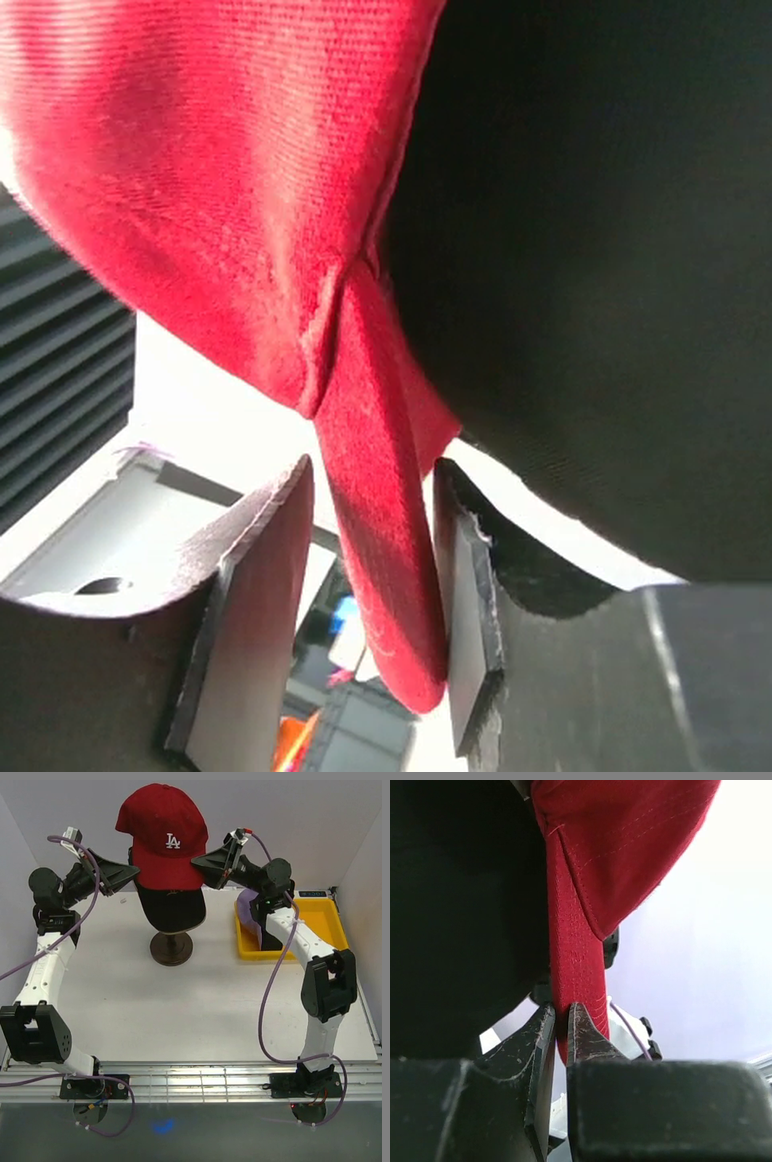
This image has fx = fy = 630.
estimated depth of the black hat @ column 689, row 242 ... 4.0 inches.
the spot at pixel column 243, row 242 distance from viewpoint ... 4.6 inches.
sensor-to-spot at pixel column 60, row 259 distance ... 96.5 inches.
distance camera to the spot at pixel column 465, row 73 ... 4.2 inches.
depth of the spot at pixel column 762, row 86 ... 3.4 inches.
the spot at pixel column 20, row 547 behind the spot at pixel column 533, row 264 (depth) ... 28.1 inches.
